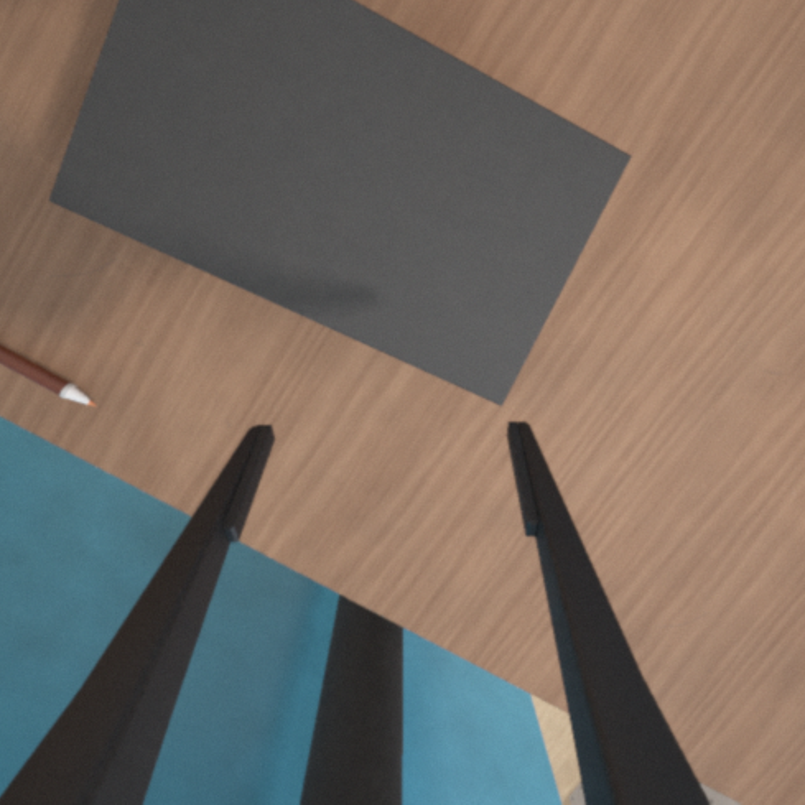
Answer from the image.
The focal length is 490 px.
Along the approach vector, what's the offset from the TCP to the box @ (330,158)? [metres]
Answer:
0.085 m
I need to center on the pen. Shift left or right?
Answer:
left
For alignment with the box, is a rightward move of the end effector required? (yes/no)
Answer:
no
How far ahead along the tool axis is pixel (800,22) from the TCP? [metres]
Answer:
0.180 m
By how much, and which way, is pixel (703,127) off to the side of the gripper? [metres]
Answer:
0.141 m to the right
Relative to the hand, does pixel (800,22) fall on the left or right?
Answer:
right
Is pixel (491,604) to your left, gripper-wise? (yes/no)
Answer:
no
